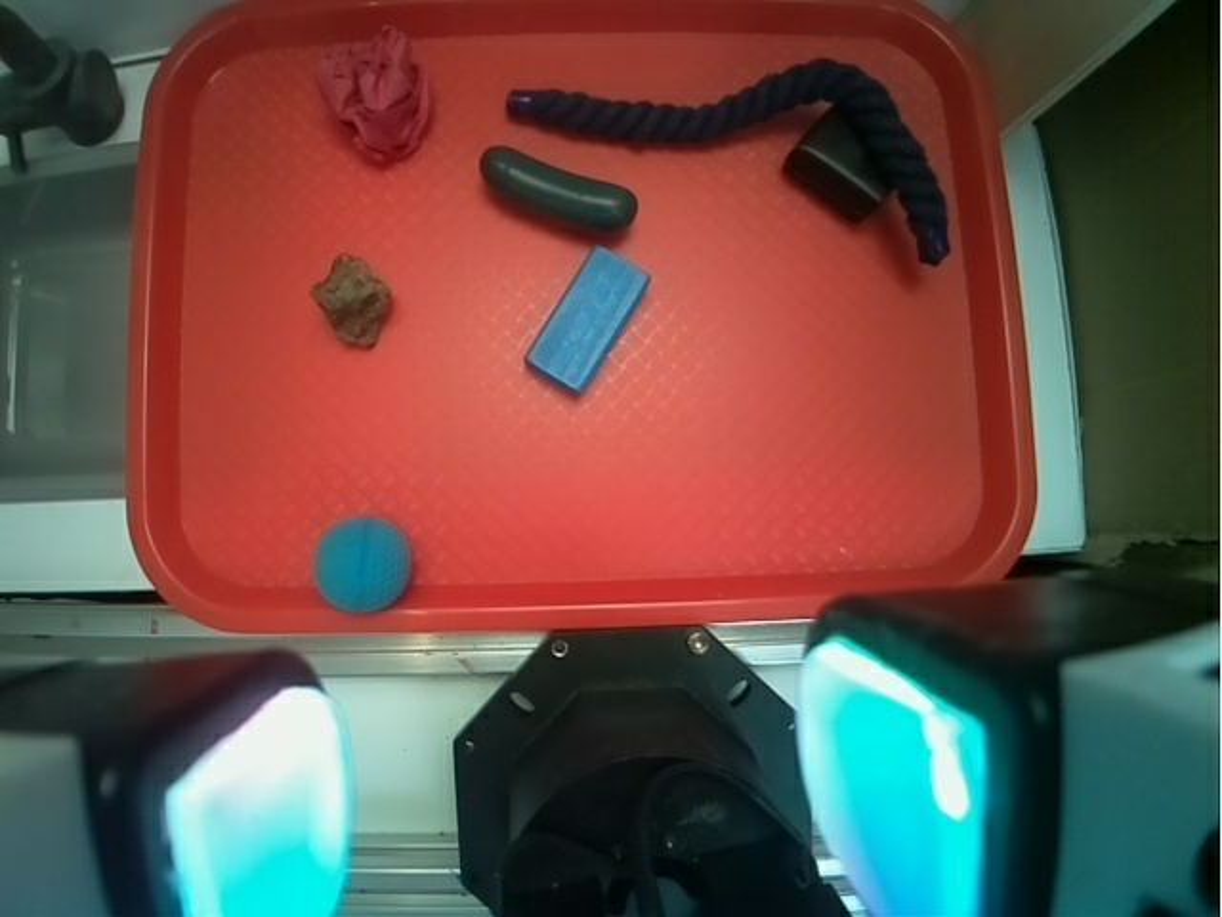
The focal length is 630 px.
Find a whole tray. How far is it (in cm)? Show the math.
Pixel: (993, 381)
Edge pixels: (132, 317), (1020, 317)
Apparent span = 1020 - 132 = 888 px
Actual span ~ 40.6 cm
Depth = focal length * actual span / apparent span = 630 * 40.6 / 888 = 28.8 cm
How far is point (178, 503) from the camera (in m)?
0.280
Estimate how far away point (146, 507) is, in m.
0.265
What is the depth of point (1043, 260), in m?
0.304
